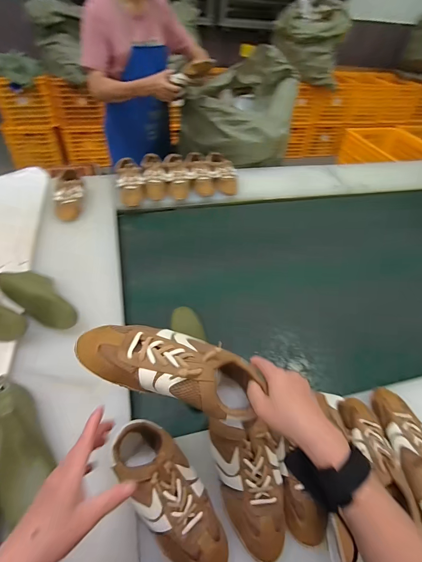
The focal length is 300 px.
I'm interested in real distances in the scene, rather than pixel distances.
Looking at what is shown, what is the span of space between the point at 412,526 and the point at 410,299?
58.6cm

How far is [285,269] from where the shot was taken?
98.4 cm

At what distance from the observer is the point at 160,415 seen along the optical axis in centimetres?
63.8

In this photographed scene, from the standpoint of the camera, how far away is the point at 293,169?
1.516m

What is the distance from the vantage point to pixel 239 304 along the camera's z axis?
1006mm

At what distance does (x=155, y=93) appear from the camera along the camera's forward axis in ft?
3.865

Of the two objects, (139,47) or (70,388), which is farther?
(139,47)

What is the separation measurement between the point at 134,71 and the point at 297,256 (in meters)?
1.048

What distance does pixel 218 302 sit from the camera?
39.86 inches

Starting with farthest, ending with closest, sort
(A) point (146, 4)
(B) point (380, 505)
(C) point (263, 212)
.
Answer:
(A) point (146, 4), (C) point (263, 212), (B) point (380, 505)

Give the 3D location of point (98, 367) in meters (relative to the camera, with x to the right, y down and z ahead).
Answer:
(-0.138, 0.106, 0.371)

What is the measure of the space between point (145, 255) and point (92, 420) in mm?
666

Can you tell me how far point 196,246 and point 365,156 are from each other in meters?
1.639

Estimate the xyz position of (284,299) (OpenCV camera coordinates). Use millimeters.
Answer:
(234, 59, 969)

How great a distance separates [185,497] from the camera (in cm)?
46.3

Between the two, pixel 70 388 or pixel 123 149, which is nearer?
pixel 70 388

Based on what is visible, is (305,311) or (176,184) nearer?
(305,311)

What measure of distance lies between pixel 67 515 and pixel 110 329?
7.53 inches

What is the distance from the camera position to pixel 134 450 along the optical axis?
0.551 m

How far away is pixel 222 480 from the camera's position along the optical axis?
503 mm

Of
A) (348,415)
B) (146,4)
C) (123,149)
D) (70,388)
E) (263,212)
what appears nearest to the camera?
(348,415)

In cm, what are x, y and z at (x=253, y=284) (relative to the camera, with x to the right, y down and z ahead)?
(14.2, 1.0, 100.5)

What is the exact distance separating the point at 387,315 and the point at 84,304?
2.566 feet
